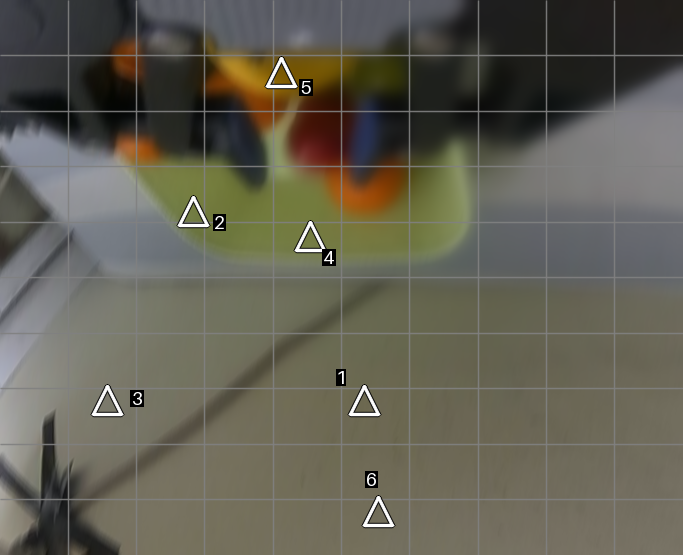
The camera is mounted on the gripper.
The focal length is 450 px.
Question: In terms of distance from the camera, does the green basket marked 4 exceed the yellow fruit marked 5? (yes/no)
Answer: yes

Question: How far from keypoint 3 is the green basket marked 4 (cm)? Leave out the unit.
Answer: 25.5

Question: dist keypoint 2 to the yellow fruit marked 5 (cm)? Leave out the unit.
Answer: 14.0

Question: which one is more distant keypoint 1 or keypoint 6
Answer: keypoint 1

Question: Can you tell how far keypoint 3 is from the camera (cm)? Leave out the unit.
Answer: 34.6

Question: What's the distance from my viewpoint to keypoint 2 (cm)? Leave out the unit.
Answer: 25.8

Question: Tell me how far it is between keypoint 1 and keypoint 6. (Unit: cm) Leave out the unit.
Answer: 7.2

